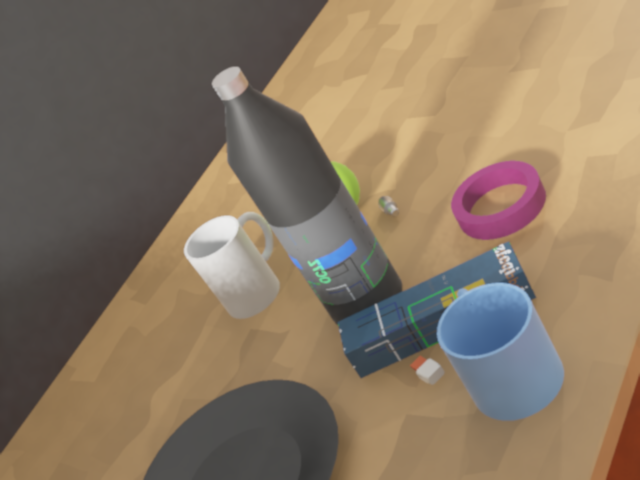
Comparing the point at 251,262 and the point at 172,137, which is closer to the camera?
the point at 251,262

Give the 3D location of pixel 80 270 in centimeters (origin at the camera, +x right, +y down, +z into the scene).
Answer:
(-34.7, 4.4, 148.5)

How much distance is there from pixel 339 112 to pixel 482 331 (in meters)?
0.590

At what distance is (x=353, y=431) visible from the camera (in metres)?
0.997

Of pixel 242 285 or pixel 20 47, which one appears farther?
pixel 20 47

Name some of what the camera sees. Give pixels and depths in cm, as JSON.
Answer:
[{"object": "bottle", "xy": [304, 200], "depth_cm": 100.1}, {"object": "plug", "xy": [427, 370], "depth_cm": 99.2}]

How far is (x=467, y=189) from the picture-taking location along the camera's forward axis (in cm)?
115.6

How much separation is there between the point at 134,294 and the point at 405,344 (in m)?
0.479

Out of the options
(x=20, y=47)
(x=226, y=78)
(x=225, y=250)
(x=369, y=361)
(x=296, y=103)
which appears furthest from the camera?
(x=296, y=103)

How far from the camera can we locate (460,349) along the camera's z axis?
945 millimetres

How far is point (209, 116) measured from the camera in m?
1.699

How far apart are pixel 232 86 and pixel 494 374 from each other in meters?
0.354

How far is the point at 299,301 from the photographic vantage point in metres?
1.188

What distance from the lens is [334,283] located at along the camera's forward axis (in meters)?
1.064

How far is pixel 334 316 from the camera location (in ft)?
3.639

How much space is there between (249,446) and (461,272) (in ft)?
0.913

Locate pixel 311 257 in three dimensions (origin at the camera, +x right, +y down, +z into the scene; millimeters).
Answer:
(-9, 18, 1044)

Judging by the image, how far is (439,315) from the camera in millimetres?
1010
